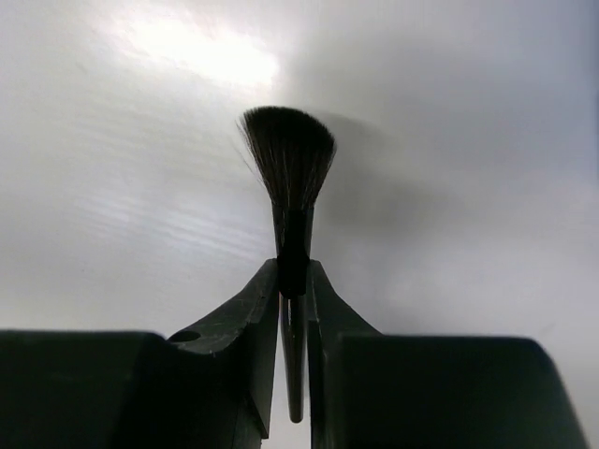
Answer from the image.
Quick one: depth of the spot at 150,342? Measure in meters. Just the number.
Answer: 0.036
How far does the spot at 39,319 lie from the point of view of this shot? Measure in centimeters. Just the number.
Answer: 21.3
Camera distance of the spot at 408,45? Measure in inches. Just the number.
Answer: 6.4
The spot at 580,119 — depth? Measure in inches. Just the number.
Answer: 6.8
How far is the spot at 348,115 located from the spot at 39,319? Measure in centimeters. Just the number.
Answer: 21.0
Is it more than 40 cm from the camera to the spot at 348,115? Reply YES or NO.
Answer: NO
